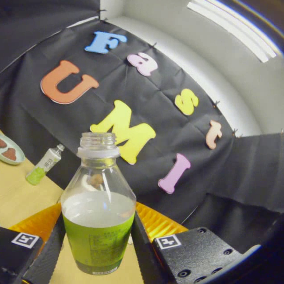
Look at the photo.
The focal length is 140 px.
**The black cloth wall at (194, 160): how much farther than the small pale dish at (4, 148)?**
0.631 m more distance.

**Find the distance between the black cloth wall at (194, 160) and the small pale dish at (4, 148).**
Somewhere around 1.182 m.

**i need the depth for the small capped bottle at (45, 164)**
The small capped bottle at (45, 164) sits about 0.425 m away.

**Compare the depth of the surface at (122, 62) and the orange ribbed coaster at (156, 221). Which is farther?**
The surface at (122, 62) is the more distant one.

**From where the camera stands, is the surface at (95, 222) or the surface at (135, 120) closer?**
the surface at (95, 222)

